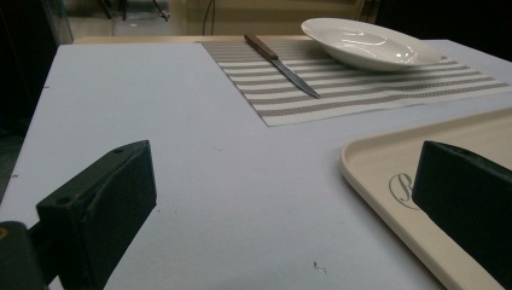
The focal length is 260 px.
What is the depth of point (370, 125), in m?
0.270
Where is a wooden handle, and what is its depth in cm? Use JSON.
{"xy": [252, 40], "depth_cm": 41.1}
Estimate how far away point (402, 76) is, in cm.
39.6
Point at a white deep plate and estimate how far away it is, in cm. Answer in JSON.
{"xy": [367, 45], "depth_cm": 46.5}
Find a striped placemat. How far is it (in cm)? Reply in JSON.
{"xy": [354, 91], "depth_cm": 32.9}
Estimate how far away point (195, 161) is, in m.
0.195
